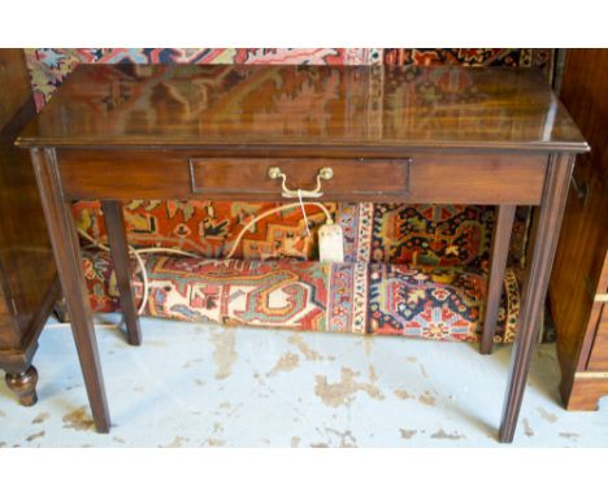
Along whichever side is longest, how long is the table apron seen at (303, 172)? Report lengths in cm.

It comes to about 89.4 cm.

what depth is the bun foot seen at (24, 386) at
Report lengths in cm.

Its depth is about 236.5 cm.

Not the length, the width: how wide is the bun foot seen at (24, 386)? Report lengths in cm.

Best guess: 7.5 cm.

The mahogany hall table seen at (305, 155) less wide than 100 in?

Yes.

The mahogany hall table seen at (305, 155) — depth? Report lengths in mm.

Close to 1948 mm.

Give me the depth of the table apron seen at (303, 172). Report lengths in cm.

Its depth is about 196.3 cm.

